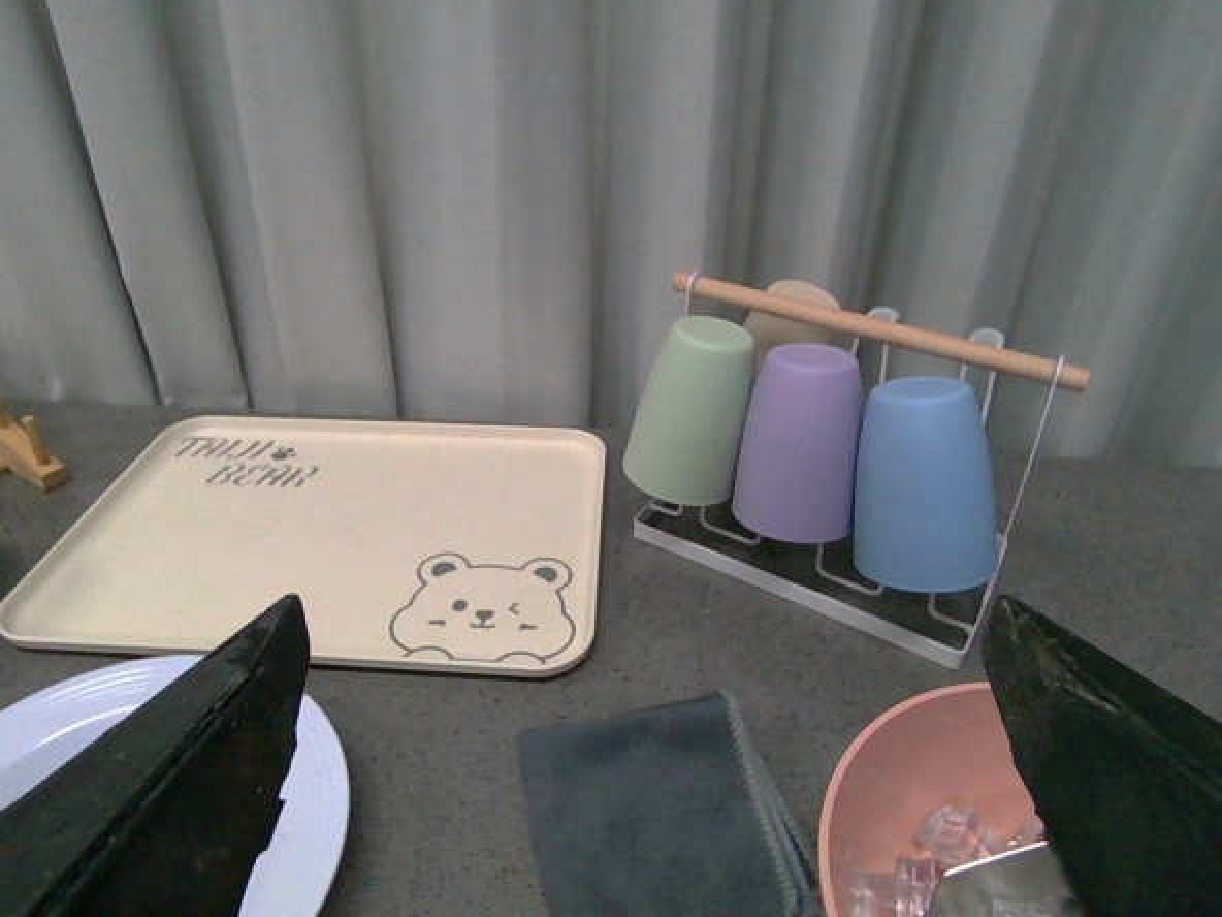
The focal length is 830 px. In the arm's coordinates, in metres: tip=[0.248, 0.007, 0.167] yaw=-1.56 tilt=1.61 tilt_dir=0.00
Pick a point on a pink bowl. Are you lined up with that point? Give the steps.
Pink bowl: at (892, 796)
Spot straight below the gripper: below the image
Gap right in the image ≈ 0.127 m
Gap up in the image ≈ 0.157 m
Image right, in the arm's axes = (cos(yaw), sin(yaw)) = (cos(-1.56), sin(-1.56)) = (0.011, -1.000)
Image up, in the arm's axes = (-sin(yaw), cos(yaw)) = (1.000, 0.011)
Move = gap right · image right + gap up · image up = 0.127 · (0.011, -1.000) + 0.157 · (1.000, 0.011) = (0.158, -0.125) m
Target = tip + move = (0.248, 0.007) + (0.158, -0.125) = (0.406, -0.118) m
Distance to move = √(0.158² + (-0.125)²) = 0.201 m
Lined up (within 0.02 m)? 0.201 ≥ 0.02, so no
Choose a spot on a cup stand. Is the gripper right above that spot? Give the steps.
Cup stand: at (872, 329)
Spot straight below the gripper: below the image
Gap right in the image ≈ 0.175 m
Gap up in the image ≈ 0.383 m
Image right, in the arm's axes = (cos(yaw), sin(yaw)) = (cos(-1.56), sin(-1.56)) = (0.011, -1.000)
Image up, in the arm's axes = (-sin(yaw), cos(yaw)) = (1.000, 0.011)
Move = gap right · image right + gap up · image up = 0.175 · (0.011, -1.000) + 0.383 · (1.000, 0.011) = (0.385, -0.171) m
Target = tip + move = (0.248, 0.007) + (0.385, -0.171) = (0.633, -0.164) m
Distance to move = √(0.385² + (-0.171)²) = 0.421 m
Lined up (within 0.02 m)? 0.421 ≥ 0.02, so no
